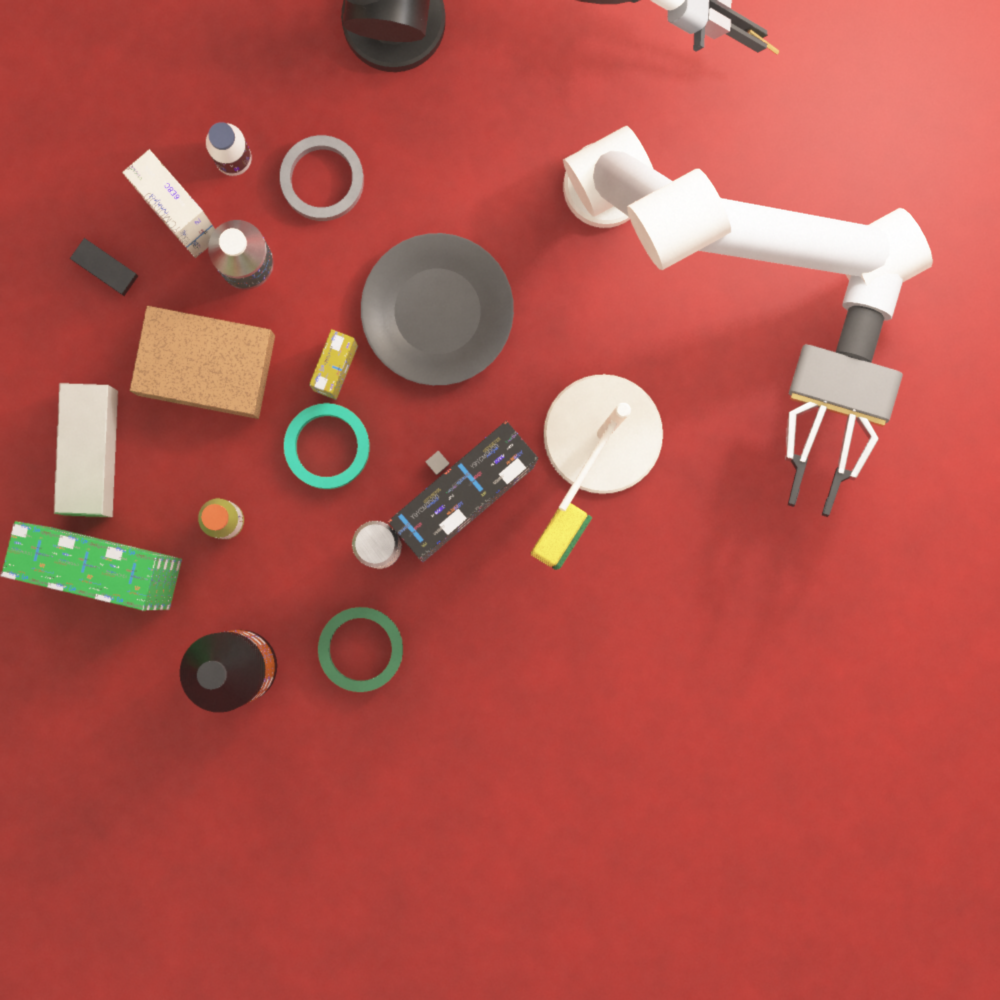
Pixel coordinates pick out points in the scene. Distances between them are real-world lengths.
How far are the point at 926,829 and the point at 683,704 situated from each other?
331 millimetres

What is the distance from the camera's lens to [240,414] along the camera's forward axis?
2.646 m

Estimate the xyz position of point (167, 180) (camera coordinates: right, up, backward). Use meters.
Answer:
(-0.378, 0.363, -2.495)

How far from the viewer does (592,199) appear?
255.2cm

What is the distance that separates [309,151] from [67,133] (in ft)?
0.973

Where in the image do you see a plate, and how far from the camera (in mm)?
(437, 309), 2671 mm

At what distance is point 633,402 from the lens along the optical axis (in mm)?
2660

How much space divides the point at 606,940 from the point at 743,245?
86.6cm

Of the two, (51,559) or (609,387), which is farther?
(609,387)

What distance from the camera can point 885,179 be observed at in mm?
2691

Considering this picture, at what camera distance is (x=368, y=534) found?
2.528 m

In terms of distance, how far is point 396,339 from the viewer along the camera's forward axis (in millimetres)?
2665

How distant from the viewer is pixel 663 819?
2652 mm

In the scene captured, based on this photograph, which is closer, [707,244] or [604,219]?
[707,244]

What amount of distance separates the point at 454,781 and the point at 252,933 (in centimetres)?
30.3

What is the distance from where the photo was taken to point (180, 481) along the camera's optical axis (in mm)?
2662

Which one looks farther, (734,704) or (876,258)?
(734,704)

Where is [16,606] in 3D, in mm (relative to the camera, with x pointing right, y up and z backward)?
(-585, -129, -2652)

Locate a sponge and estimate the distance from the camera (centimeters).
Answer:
[561, 536], 237.7 centimeters
